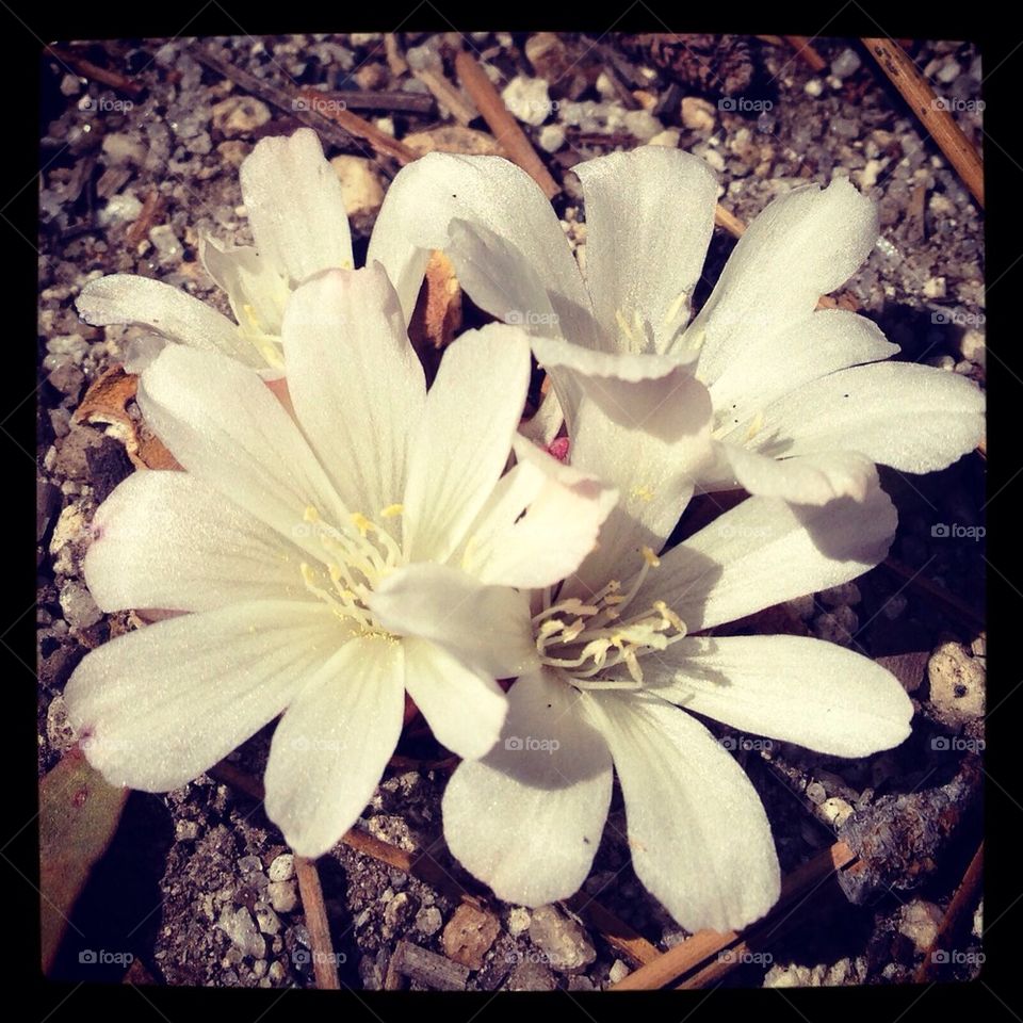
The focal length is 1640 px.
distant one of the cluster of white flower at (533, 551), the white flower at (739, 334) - the white flower
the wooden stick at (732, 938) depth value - 13.2cm
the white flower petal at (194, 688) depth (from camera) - 11.8cm
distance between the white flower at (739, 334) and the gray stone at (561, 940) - 5.1cm
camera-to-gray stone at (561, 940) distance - 13.2cm
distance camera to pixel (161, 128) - 15.0cm
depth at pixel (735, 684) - 12.5cm
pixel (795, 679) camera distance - 12.3cm
